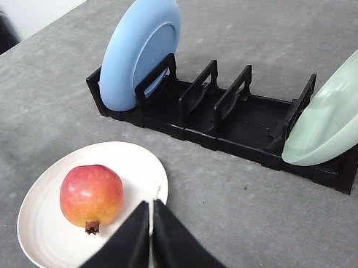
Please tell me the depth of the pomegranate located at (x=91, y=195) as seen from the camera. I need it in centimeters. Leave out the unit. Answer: 37.7
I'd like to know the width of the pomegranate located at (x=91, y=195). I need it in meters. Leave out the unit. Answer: 0.079
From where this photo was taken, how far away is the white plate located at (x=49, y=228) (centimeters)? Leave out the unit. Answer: 42.6
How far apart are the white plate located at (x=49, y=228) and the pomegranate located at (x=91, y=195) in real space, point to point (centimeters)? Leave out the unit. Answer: 9.5
